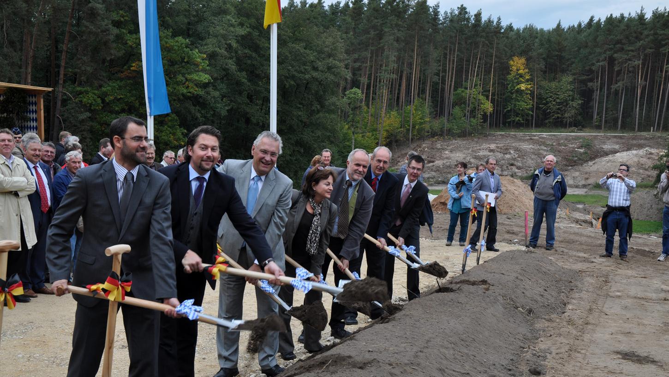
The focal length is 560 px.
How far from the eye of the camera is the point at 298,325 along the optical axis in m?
7.09

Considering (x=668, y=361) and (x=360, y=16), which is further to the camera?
(x=360, y=16)

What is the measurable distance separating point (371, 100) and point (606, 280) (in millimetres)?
51634

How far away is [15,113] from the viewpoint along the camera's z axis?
52.0ft

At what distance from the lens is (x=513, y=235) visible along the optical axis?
55.6 ft

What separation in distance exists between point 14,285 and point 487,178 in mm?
11375

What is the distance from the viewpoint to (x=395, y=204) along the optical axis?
790cm

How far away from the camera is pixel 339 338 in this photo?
256 inches

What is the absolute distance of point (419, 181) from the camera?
8.08 metres

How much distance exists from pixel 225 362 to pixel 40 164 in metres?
4.63

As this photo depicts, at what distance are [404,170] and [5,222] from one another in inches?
283

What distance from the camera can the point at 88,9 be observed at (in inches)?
1054

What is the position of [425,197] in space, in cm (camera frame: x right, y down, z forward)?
(128, 12, 789)

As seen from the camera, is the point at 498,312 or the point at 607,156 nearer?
the point at 498,312

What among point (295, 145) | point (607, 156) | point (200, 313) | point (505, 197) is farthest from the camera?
point (607, 156)

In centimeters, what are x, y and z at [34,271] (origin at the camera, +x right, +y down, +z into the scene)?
(-416, 115, 779)

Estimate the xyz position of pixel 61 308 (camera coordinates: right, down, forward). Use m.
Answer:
(-3.50, 1.53, 7.16)

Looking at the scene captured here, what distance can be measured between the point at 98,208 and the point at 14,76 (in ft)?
98.0

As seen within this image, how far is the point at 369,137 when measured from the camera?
186 feet

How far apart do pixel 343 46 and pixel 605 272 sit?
36801 mm

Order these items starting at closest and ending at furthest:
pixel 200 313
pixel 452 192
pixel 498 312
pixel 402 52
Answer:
pixel 200 313 → pixel 498 312 → pixel 452 192 → pixel 402 52

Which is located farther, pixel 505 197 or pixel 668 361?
pixel 505 197

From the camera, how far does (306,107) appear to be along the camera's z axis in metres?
40.5
